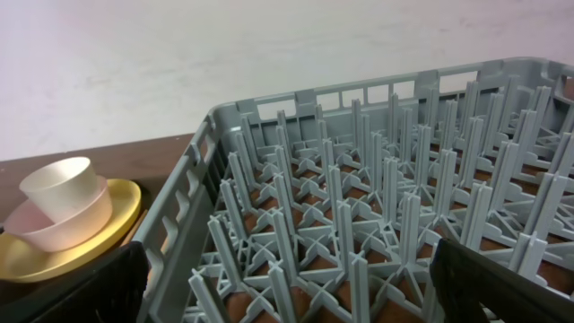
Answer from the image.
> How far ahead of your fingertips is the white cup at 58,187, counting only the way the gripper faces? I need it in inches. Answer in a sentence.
Along where the gripper points, the separation between its tips and the white cup at 58,187 is 8.6 in.
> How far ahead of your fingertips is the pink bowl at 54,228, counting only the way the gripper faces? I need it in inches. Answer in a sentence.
Along where the gripper points, the separation between its tips and the pink bowl at 54,228 is 7.9 in.
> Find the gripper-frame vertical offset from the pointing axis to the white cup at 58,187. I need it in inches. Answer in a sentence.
The up/down offset of the white cup at 58,187 from the tool axis, in the end effector's frame, is 3.8 in down.
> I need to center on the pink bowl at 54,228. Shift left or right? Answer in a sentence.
With respect to the fingers, the pink bowl at 54,228 is located on the left.
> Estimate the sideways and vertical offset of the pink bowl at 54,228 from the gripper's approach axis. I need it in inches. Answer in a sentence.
The alignment correction needed for the pink bowl at 54,228 in the gripper frame is 10.7 in left and 5.6 in down.
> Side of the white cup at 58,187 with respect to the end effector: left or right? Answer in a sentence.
With respect to the fingers, the white cup at 58,187 is located on the left.
